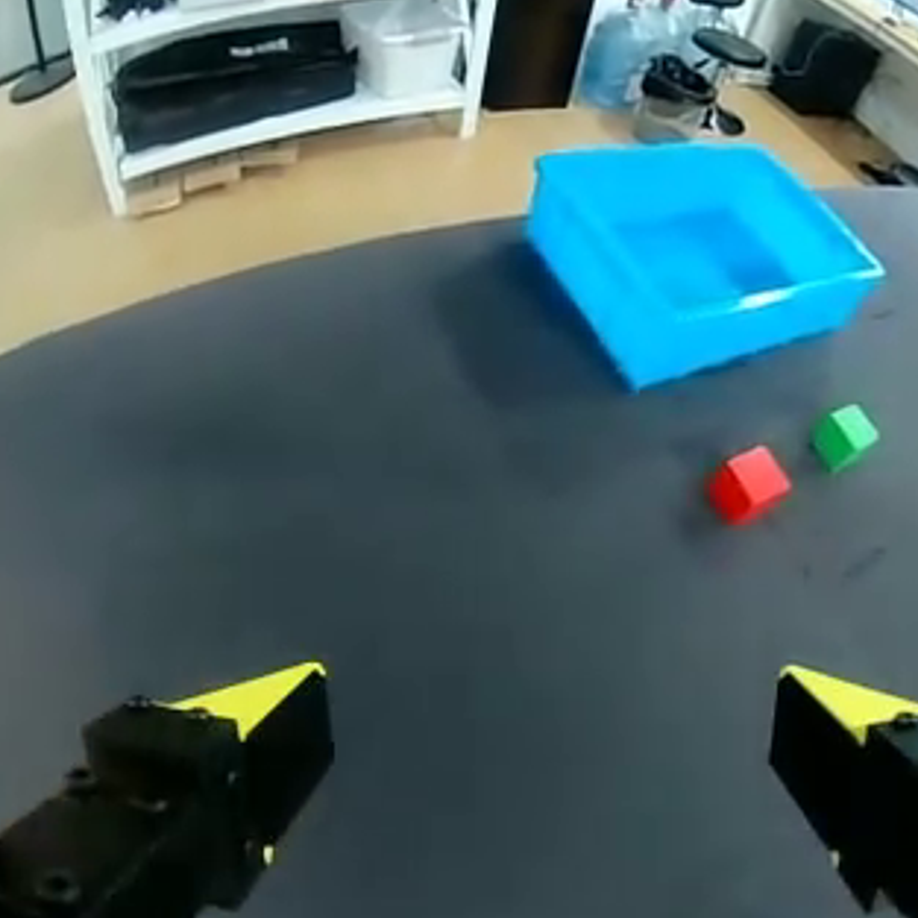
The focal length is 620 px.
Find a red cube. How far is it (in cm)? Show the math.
Position in the image: (746, 482)
Edge pixels: (714, 506), (778, 464)
Size in pixels = √((778 - 714)² + (506 - 464)²) = 77 px
Physical size ≈ 4.4 cm
Distance = focal length · physical size / size in pixels = 620 · 4.4 / 77 = 35.4 cm
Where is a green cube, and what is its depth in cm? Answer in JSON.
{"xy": [846, 435], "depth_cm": 36.5}
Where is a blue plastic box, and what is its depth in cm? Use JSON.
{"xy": [693, 253], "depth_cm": 47.0}
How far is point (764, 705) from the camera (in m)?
0.286
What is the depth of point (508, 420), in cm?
35.2
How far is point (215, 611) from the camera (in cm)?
25.4
